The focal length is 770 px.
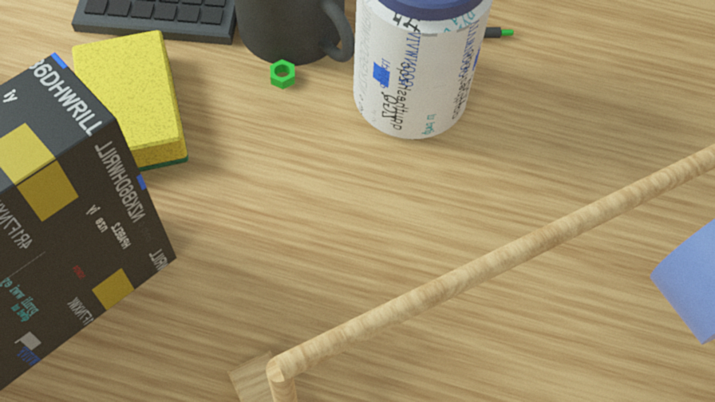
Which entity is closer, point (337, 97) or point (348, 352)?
point (348, 352)

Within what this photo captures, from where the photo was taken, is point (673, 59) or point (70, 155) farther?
point (673, 59)

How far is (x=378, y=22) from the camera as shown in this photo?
49.4 cm

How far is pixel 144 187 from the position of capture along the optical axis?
17.78 inches

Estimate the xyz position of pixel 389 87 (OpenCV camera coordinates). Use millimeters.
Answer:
(23, -79, 540)

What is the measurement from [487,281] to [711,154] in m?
0.25

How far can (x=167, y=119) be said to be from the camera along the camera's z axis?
55.9 cm

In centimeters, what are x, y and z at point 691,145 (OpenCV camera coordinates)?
(25.9, -4.3, 60.0)

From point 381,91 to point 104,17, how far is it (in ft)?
0.80

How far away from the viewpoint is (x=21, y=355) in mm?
483

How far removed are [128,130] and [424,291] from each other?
13.51 inches

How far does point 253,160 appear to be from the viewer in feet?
1.91

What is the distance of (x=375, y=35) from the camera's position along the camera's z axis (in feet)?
1.66

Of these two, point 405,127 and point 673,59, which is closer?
point 405,127

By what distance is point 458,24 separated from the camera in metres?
0.48

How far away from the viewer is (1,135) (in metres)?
0.38

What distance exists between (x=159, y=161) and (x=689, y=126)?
40.9cm
